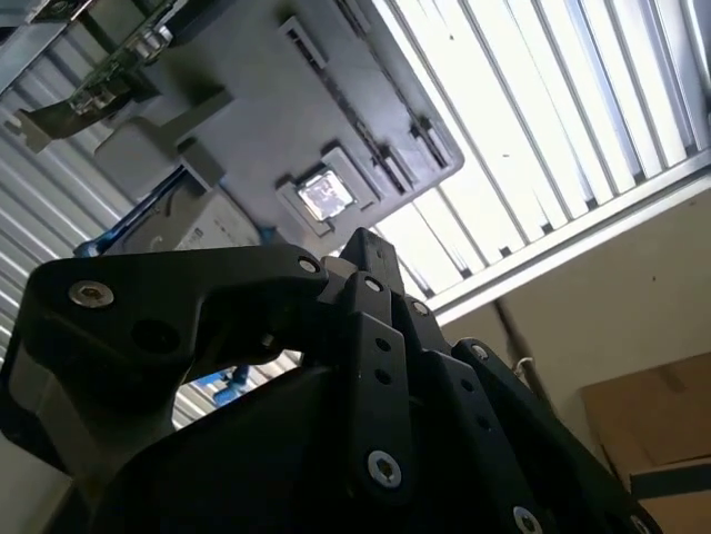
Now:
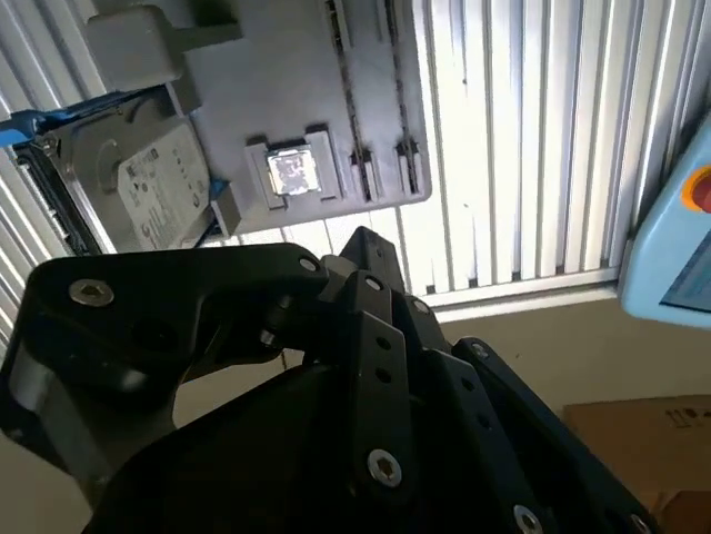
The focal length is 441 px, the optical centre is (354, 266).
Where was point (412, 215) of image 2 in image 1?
[455, 186]
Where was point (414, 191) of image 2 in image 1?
[443, 166]
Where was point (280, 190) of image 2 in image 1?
[321, 216]
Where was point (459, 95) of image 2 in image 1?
[451, 52]
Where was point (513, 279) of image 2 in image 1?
[590, 208]
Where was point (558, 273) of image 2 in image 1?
[639, 182]
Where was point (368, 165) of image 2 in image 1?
[389, 160]
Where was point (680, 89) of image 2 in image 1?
out of view
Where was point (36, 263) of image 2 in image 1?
hidden
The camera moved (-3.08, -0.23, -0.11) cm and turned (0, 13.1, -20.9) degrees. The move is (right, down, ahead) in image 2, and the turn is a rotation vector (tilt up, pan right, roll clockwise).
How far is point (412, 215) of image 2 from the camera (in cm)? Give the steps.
Match in image 1: (455, 186)
Lens distortion: small
With the camera's turn undone = (455, 186) rotated by (0, -13.1, 20.9) degrees = (376, 211)
Disparity in x = 376 - 412 = -36 px
Pixels from centre = 376 - 354 = 22 px
Depth = (focal length * move right - pixels from centre * move ahead) / disparity = (441 * (-3.08) - 22 * (-0.11)) / (-36) = (-1358.28 - (-2.42)) / (-36) = -1355.86 / (-36) = 37.7 cm
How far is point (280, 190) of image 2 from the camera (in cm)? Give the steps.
Match in image 1: (321, 216)
Lens distortion: small
With the camera's turn undone = (321, 216) rotated by (0, -13.1, 20.9) degrees = (240, 187)
Disparity in x = 240 - 280 = -40 px
Pixels from centre = 240 - 354 = -114 px
Depth = (focal length * move right - pixels from centre * move ahead) / disparity = (441 * (-3.08) - (-114) * (-0.11)) / (-40) = (-1358.28 - 12.54) / (-40) = -1370.82 / (-40) = 34.3 cm
